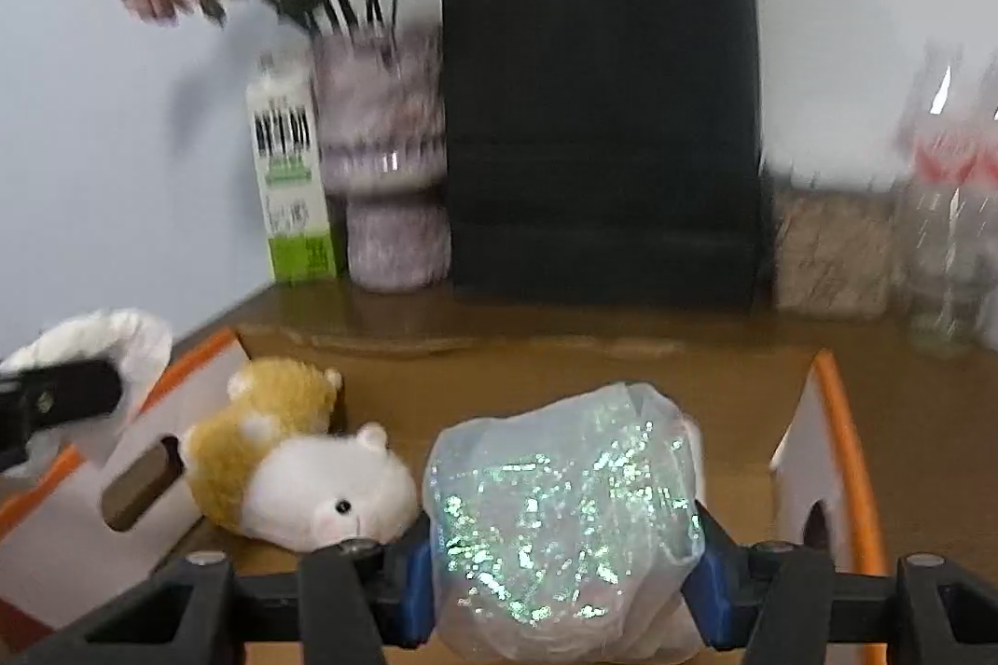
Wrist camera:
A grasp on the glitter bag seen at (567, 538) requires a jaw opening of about 4.7 centimetres.
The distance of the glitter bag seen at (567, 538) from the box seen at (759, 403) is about 23.8 centimetres.
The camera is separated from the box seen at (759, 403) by 33.5 centimetres.
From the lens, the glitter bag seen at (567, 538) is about 11.7 centimetres away.
